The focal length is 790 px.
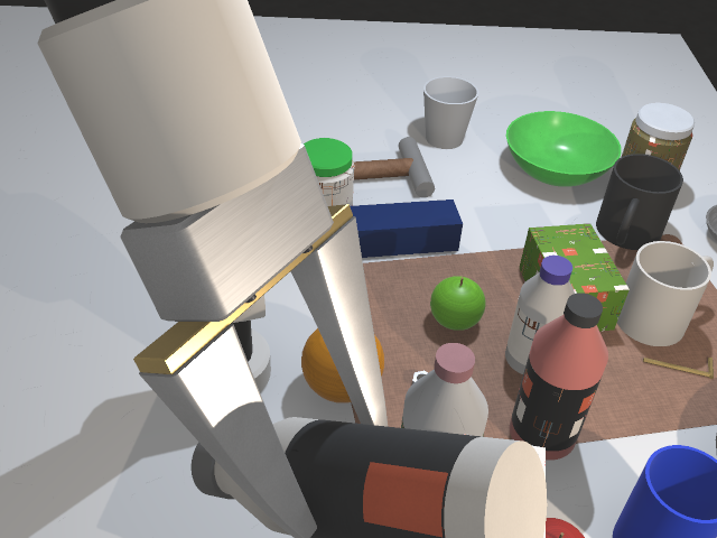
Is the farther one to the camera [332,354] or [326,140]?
[326,140]

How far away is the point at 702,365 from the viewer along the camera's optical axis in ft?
2.84

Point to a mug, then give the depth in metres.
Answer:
[636, 207], 0.948 metres

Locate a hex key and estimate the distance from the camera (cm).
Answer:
[683, 368], 85.7 cm

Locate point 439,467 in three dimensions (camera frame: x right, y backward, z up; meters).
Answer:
(0.028, -0.269, -0.068)

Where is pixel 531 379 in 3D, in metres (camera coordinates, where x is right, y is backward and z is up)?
(0.157, -0.718, -0.100)

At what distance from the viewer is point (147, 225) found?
246 millimetres

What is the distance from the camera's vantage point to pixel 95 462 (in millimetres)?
743

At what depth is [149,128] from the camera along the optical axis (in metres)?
0.23

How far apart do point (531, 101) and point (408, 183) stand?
314 mm

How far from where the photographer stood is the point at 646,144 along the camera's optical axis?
39.96 inches

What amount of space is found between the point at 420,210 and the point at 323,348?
28.4 centimetres

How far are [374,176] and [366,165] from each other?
19mm

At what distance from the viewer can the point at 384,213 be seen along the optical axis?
3.189 ft

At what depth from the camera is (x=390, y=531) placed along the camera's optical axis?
0.28m

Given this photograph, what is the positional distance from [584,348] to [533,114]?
0.56m

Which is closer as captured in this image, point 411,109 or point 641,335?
point 641,335

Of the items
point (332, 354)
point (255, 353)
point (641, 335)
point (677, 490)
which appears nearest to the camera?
point (332, 354)

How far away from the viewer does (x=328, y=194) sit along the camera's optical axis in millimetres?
968

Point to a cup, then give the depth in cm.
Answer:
[448, 116], 111.3 cm
